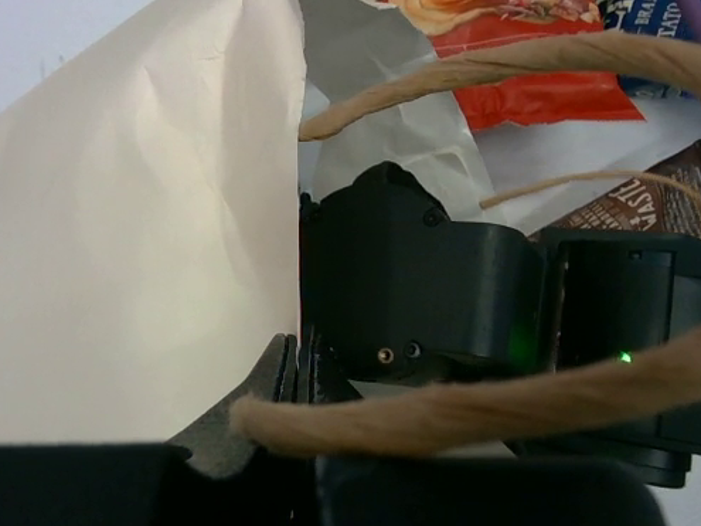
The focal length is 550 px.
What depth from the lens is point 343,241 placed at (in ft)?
0.519

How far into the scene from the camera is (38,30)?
430 millimetres

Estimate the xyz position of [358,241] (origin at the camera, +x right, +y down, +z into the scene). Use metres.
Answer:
(0.002, -0.006, 0.156)

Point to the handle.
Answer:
(504,407)

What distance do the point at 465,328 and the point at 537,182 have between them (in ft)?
1.035

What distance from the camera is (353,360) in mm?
149

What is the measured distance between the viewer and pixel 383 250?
0.152m

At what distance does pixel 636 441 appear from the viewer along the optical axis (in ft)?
0.582

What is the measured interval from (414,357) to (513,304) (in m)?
0.029

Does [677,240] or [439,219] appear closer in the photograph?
[439,219]

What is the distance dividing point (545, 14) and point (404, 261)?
0.927 ft

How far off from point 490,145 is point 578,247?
0.789 feet

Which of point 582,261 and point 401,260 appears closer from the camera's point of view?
point 401,260

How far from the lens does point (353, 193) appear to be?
0.160 m

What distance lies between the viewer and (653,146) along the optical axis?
0.430 m

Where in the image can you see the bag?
[108, 250]

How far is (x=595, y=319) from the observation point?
0.191 meters

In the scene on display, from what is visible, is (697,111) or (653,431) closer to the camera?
(653,431)

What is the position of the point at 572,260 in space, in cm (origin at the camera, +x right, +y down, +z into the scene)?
(8.1, -0.1, 20.3)
